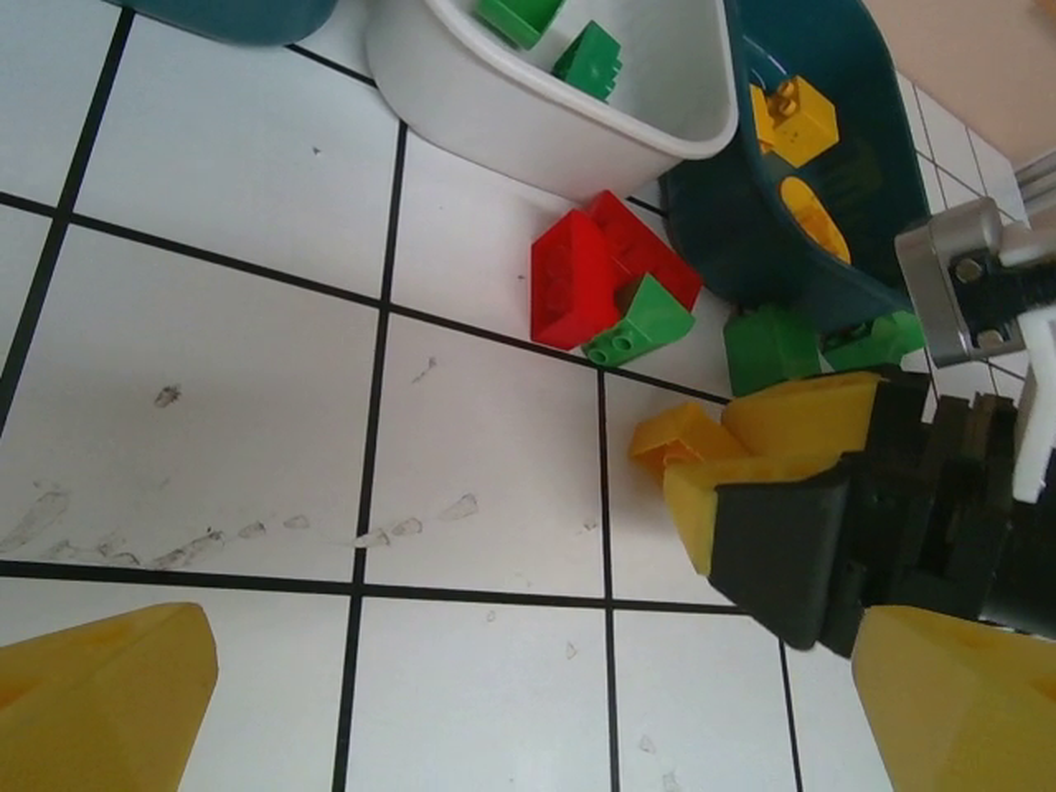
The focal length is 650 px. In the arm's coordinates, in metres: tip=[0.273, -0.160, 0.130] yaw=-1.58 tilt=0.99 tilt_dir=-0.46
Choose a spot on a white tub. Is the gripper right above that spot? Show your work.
White tub: at (479, 98)
Where the gripper would land: (298, 653)
Gap right in the image: about 0.027 m
Gap up in the image: about 0.189 m
Image right, in the arm's axes = (cos(yaw), sin(yaw)) = (cos(-1.58), sin(-1.58)) = (-0.009, -1.000)
Image up, in the arm's axes = (-sin(yaw), cos(yaw)) = (1.000, -0.009)
Move = gap right * image right + gap up * image up = 0.027 * (-0.009, -1.000) + 0.189 * (1.000, -0.009) = (0.189, -0.029) m
Target = tip + move = (0.273, -0.160) + (0.189, -0.029) = (0.462, -0.189) m
Distance to move = sqrt(0.189^2 + (-0.029)^2) = 0.191 m
Lined up (within 0.02 m)? 0.191 >= 0.02, so no
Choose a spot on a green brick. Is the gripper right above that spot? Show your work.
Green brick: at (771, 345)
Where the gripper would land: (298, 653)
Gap right in the image: about 0.199 m
Gap up in the image: about 0.142 m
Image right, in the arm's axes = (cos(yaw), sin(yaw)) = (cos(-1.58), sin(-1.58)) = (-0.009, -1.000)
Image up, in the arm's axes = (-sin(yaw), cos(yaw)) = (1.000, -0.009)
Move = gap right * image right + gap up * image up = 0.199 * (-0.009, -1.000) + 0.142 * (1.000, -0.009) = (0.140, -0.200) m
Target = tip + move = (0.273, -0.160) + (0.140, -0.200) = (0.413, -0.360) m
Distance to move = sqrt(0.140^2 + (-0.200)^2) = 0.244 m
Lined up (within 0.02 m)? 0.244 >= 0.02, so no
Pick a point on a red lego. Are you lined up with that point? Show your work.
Red lego: at (573, 279)
Where the gripper would land: (298, 653)
Gap right in the image: about 0.078 m
Gap up in the image: about 0.136 m
Image right, in the arm's axes = (cos(yaw), sin(yaw)) = (cos(-1.58), sin(-1.58)) = (-0.009, -1.000)
Image up, in the arm's axes = (-sin(yaw), cos(yaw)) = (1.000, -0.009)
Move = gap right * image right + gap up * image up = 0.078 * (-0.009, -1.000) + 0.136 * (1.000, -0.009) = (0.135, -0.079) m
Target = tip + move = (0.273, -0.160) + (0.135, -0.079) = (0.408, -0.239) m
Distance to move = sqrt(0.135^2 + (-0.079)^2) = 0.156 m
Lined up (within 0.02 m)? 0.156 >= 0.02, so no
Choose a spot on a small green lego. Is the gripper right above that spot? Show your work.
Small green lego: at (588, 65)
Where the gripper would land: (298, 653)
Gap right in the image: about 0.085 m
Gap up in the image: about 0.248 m
Image right, in the arm's axes = (cos(yaw), sin(yaw)) = (cos(-1.58), sin(-1.58)) = (-0.009, -1.000)
Image up, in the arm's axes = (-sin(yaw), cos(yaw)) = (1.000, -0.009)
Move = gap right * image right + gap up * image up = 0.085 * (-0.009, -1.000) + 0.248 * (1.000, -0.009) = (0.247, -0.087) m
Target = tip + move = (0.273, -0.160) + (0.247, -0.087) = (0.520, -0.247) m
Distance to move = sqrt(0.247^2 + (-0.087)^2) = 0.262 m
Lined up (within 0.02 m)? 0.262 >= 0.02, so no
